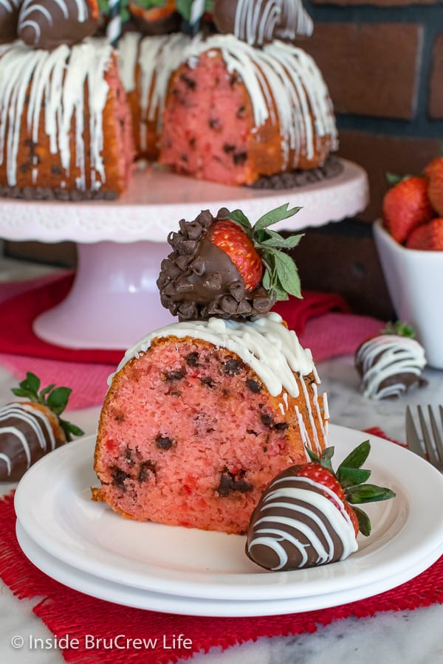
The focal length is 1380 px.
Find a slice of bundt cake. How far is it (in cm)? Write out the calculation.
Position in the image: (213, 384)
Endpoints: (175, 524), (266, 214)
Apparent size = sqrt((266 - 175)^2 + (524 - 214)^2) = 323 px
Physical size: about 12.6 cm
Depth = focal length * physical size / apparent size = 1380 * 12.6 / 323 = 53.8 cm
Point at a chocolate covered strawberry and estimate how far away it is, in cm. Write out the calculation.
Position in the image: (313, 513)
Endpoints: (252, 560), (368, 470)
Apparent size = sqrt((368 - 252)^2 + (560 - 470)^2) = 147 px
Physical size: about 5.2 cm
Depth = focal length * physical size / apparent size = 1380 * 5.2 / 147 = 48.8 cm
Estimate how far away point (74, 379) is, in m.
0.76
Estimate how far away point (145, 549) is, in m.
0.52
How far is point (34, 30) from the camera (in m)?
0.77
